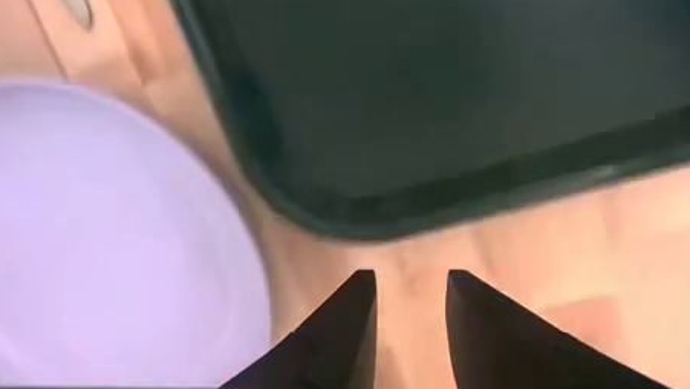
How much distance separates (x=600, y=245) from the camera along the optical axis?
0.264 metres

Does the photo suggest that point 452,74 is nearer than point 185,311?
Yes

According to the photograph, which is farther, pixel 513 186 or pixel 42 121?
pixel 42 121

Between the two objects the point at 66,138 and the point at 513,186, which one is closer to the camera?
the point at 513,186

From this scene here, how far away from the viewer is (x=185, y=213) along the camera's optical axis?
0.996 ft

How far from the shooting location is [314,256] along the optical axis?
0.299 meters

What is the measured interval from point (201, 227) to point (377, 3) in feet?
0.539

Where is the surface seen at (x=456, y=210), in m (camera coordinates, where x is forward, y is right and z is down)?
(0.251, 0.057, 0.008)

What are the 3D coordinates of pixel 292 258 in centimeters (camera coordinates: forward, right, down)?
(30.2, -3.1, 3.8)

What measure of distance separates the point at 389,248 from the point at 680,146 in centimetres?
15.4

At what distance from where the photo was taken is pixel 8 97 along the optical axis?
0.299 meters

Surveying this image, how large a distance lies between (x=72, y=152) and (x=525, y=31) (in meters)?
0.265

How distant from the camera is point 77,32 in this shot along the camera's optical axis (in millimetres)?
282

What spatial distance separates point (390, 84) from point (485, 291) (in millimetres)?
183

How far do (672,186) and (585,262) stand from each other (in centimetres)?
5.9

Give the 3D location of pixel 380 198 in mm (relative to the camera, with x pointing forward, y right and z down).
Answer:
(271, 19, 2)

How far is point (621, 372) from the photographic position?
0.204 ft

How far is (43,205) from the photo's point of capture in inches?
12.67

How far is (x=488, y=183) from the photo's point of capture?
251 mm

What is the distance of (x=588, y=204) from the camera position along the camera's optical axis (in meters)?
0.257

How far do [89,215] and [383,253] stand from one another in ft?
0.611
